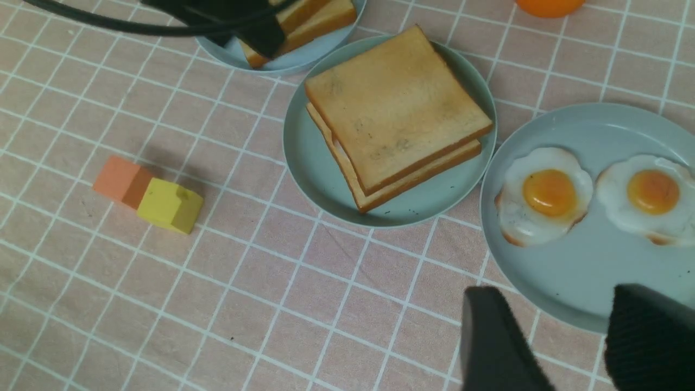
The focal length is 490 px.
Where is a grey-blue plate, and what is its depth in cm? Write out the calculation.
Location: (566, 272)
Endpoints: (587, 103), (587, 329)
Apparent size = 329 - 103 = 226 px
Actual size: about 18.1 cm
Depth = focal length * actual size / apparent size = 490 * 18.1 / 226 = 39.2 cm
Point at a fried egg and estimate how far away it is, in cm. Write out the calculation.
Location: (544, 197)
Endpoints: (497, 210), (591, 179)
Apparent size = sqrt((591 - 497)^2 + (210 - 179)^2) = 99 px
Actual size: about 7.9 cm
Depth = focal length * actual size / apparent size = 490 * 7.9 / 99 = 39.1 cm
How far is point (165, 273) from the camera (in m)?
0.433
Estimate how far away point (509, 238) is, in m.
0.392
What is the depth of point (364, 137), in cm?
39.5
